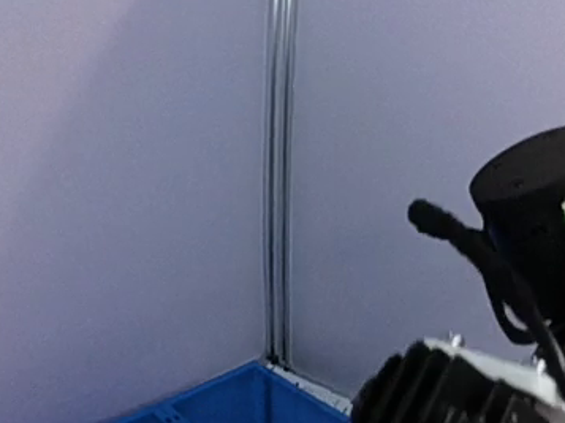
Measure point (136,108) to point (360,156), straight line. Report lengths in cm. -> 31.2
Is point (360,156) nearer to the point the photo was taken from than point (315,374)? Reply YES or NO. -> YES
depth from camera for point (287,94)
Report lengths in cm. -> 80.0
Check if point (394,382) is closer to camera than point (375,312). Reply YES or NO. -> YES
